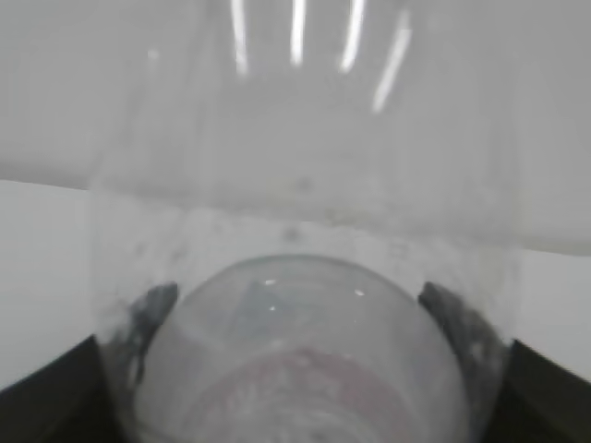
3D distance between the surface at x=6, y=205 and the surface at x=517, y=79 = 348 mm
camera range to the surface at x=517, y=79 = 255 mm
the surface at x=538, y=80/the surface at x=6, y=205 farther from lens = The surface at x=6, y=205
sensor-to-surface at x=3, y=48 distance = 309 mm
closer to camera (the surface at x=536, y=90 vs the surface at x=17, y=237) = The surface at x=536, y=90
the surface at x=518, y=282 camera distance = 274 mm
